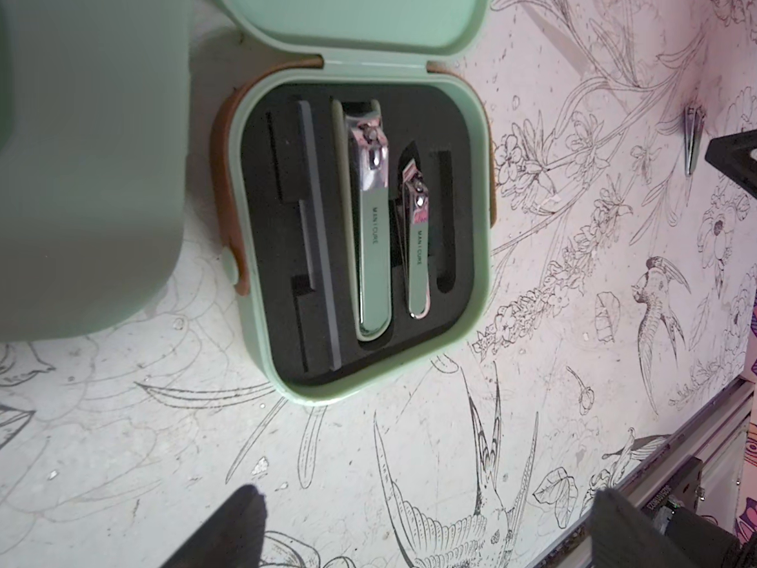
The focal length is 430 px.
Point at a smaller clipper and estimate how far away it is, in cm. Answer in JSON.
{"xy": [415, 199], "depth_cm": 17.1}
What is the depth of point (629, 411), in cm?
36.9
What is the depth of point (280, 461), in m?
0.17
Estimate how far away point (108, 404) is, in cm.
13.2
